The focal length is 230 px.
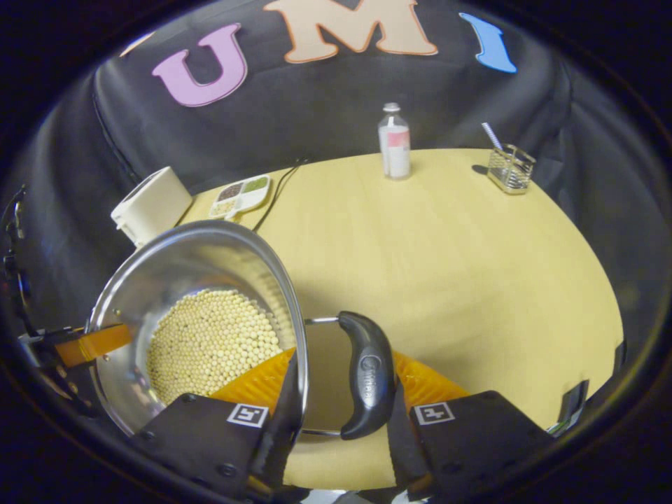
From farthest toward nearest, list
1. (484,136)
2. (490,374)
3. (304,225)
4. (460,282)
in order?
1. (484,136)
2. (304,225)
3. (460,282)
4. (490,374)

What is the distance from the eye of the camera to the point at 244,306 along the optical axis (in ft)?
0.67

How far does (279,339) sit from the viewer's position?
0.17 m

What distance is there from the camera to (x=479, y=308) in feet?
0.81

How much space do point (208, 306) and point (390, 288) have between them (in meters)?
0.23

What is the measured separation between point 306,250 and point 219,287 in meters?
0.18

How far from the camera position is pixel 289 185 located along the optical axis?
0.53m

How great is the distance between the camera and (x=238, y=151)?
21.74 inches

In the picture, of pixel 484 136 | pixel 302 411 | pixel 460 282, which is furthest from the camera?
pixel 484 136

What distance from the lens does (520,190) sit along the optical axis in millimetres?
364

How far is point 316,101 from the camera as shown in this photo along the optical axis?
443 millimetres

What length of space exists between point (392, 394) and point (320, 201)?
42.8 cm

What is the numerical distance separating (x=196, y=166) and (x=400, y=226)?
63.8 cm

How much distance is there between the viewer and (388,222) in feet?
1.26

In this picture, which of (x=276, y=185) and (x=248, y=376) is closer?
(x=248, y=376)

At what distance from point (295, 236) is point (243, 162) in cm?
38.5

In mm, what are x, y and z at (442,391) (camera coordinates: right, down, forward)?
(49, 72, 76)

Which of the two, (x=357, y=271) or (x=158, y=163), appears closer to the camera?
(x=357, y=271)

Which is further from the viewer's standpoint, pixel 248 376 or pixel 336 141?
pixel 336 141

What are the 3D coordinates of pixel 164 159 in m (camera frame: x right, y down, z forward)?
(-0.558, -0.348, 0.512)

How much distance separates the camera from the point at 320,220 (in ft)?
1.38

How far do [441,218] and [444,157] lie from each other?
300 millimetres

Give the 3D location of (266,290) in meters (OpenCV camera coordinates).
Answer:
(-0.058, 0.036, 0.179)
